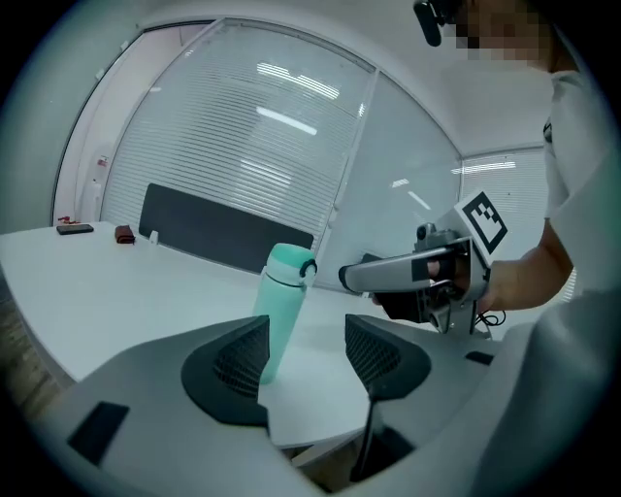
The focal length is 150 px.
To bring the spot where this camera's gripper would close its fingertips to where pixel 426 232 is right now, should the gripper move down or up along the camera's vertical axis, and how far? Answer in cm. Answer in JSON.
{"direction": "up", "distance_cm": 7.1}

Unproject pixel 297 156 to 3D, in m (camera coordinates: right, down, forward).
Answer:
(-0.058, -0.423, 0.629)

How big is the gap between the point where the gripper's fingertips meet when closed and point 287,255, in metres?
0.078

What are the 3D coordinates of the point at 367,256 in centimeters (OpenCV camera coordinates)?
(31.9, 5.8, 78.1)

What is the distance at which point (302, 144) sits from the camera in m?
0.624

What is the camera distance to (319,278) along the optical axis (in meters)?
0.762

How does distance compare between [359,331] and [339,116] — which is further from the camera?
[339,116]

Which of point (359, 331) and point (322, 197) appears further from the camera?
point (322, 197)

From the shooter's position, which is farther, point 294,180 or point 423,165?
point 423,165

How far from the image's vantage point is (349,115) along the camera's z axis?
65.7cm

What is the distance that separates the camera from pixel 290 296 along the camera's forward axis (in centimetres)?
17.0

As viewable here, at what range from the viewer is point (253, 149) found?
56.9 cm

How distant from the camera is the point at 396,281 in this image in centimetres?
10.8

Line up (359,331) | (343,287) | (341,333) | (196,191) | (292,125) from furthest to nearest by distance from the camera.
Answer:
(343,287), (292,125), (196,191), (341,333), (359,331)

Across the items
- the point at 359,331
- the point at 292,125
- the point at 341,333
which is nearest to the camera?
the point at 359,331

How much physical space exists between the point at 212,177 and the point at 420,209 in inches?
50.43

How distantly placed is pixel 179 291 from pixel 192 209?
1.217 ft

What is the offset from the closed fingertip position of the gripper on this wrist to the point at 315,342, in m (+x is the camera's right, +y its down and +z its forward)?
(0.008, 0.192, 0.226)

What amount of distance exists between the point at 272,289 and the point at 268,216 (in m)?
0.523

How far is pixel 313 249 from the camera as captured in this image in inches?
28.27

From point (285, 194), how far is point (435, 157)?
4.224 feet

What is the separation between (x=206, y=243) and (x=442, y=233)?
2.394 ft

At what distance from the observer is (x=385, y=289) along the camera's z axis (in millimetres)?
111

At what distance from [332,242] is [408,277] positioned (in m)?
0.645

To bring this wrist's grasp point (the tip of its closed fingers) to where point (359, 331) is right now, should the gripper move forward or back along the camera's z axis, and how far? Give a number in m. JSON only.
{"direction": "back", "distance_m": 0.033}

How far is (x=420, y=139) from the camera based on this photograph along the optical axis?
821 millimetres

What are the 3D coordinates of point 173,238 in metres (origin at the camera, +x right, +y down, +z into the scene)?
(-0.598, -0.035, 0.505)
